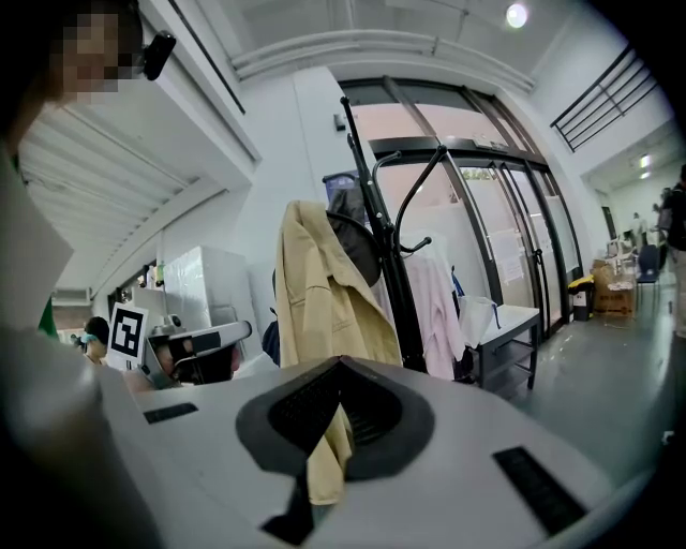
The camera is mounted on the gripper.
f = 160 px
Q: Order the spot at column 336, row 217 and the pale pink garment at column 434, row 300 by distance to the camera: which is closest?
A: The spot at column 336, row 217.
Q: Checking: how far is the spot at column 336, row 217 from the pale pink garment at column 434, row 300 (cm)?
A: 65.3 centimeters.
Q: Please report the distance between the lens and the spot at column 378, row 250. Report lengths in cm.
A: 36.0 centimeters.
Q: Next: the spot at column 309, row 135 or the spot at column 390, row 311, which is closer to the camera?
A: The spot at column 390, row 311.
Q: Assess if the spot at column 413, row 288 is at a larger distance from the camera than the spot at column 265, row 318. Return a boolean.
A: False
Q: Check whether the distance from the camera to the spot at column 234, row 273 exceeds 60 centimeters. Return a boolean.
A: True
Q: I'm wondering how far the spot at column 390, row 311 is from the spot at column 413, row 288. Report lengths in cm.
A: 50.4 centimeters.
